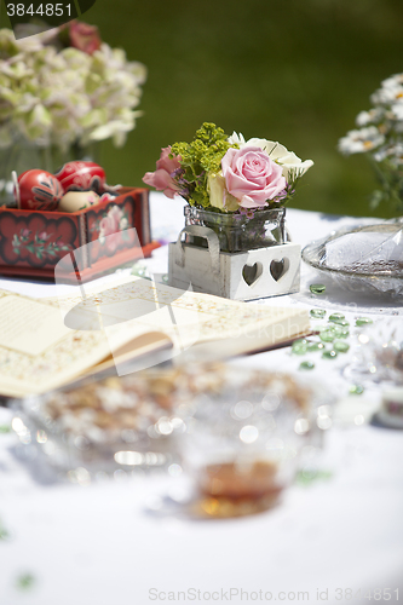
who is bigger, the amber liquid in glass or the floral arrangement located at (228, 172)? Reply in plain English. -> That would be the floral arrangement.
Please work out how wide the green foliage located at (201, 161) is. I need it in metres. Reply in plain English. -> About 0.046 m.
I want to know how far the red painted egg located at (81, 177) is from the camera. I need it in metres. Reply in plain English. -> 0.988 m from the camera.
